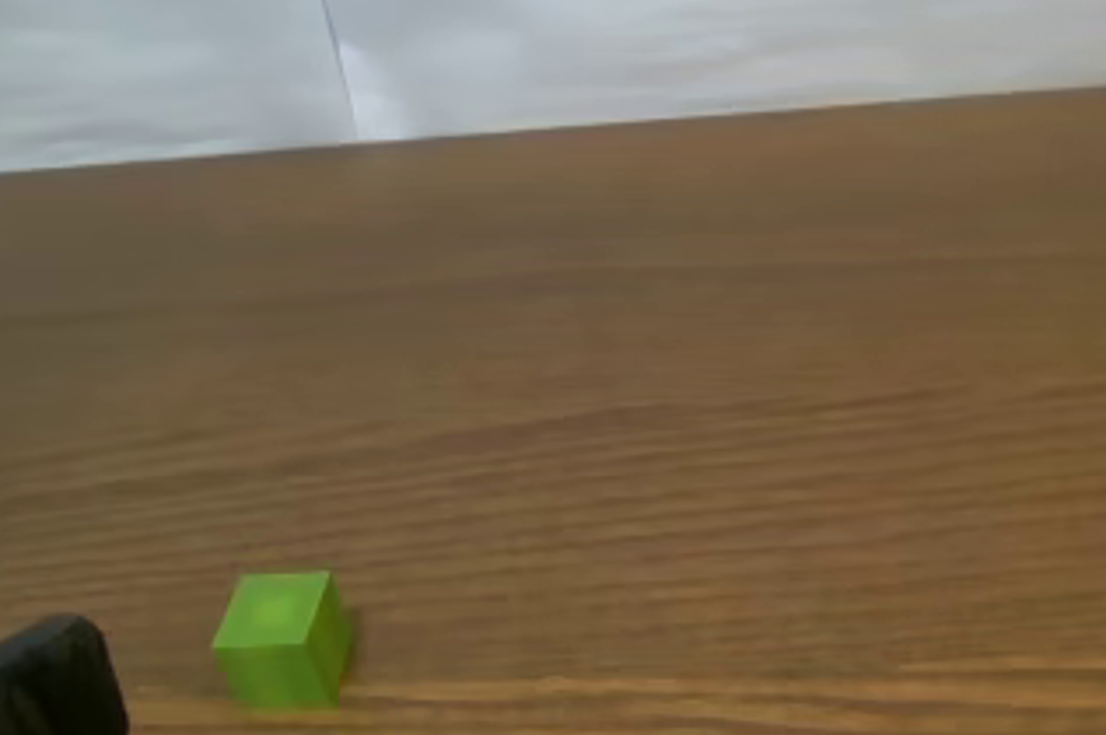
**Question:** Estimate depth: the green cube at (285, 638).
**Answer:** 30.4 cm

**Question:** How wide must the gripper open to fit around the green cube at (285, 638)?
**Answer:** 3.6 cm

